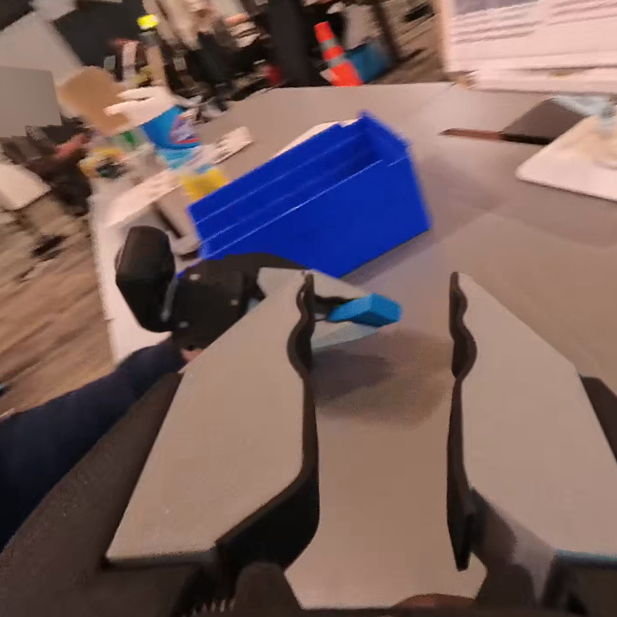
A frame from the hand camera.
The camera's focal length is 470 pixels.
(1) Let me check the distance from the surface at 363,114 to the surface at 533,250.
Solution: 13 inches
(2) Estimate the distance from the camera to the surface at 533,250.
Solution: 16 inches
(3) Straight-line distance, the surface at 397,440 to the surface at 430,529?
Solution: 3 inches
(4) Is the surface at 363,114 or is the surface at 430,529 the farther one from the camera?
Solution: The surface at 363,114
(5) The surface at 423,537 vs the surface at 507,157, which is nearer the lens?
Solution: The surface at 423,537
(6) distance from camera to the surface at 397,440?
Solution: 13 inches
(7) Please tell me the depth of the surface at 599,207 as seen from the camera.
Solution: 16 inches
